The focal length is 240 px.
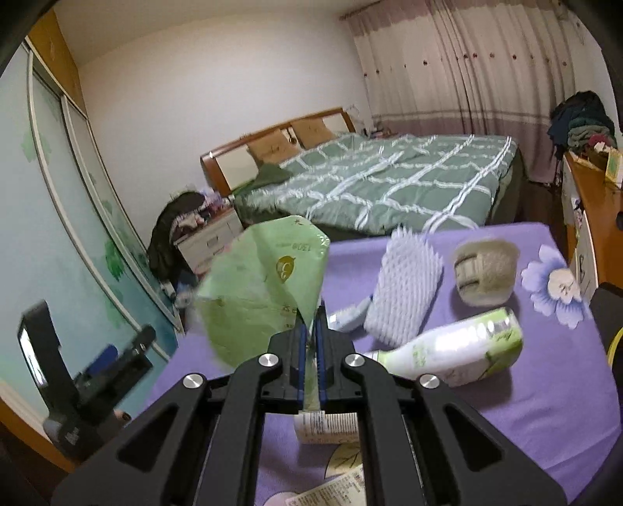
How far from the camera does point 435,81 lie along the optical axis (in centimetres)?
200.4

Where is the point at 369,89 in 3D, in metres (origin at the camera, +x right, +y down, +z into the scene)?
(0.863, -2.372, 2.758)

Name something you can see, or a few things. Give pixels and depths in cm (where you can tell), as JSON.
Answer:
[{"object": "beige cup", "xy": [485, 271], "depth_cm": 19.3}, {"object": "wooden desk", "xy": [596, 218]}, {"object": "small labelled bottle", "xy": [327, 426], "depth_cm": 15.3}, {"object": "purple floral tablecloth", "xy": [506, 409]}, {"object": "white bristly brush", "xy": [405, 284], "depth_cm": 25.5}, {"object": "green plastic wrapper", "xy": [265, 288], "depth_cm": 13.4}]

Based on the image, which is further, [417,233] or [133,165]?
[133,165]

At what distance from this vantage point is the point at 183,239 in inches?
66.98

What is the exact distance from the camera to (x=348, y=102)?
2.718m

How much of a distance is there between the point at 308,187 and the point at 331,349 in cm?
141.9

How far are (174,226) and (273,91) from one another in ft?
5.825

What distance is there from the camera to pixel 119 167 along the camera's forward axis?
1.547 m

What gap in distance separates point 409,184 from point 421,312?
3.056 ft

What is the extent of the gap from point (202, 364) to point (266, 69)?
9.289 ft

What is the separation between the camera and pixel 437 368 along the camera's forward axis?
0.514 feet

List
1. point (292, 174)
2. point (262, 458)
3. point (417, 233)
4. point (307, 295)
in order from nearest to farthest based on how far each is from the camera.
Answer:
point (307, 295) < point (262, 458) < point (417, 233) < point (292, 174)

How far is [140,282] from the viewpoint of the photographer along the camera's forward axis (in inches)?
50.62

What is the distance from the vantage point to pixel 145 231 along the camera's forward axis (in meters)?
1.851

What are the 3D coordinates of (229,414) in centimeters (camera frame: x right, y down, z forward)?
(-2.2, 4.5, 5.4)

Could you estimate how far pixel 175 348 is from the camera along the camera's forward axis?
121.9cm

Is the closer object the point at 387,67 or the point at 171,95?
the point at 171,95
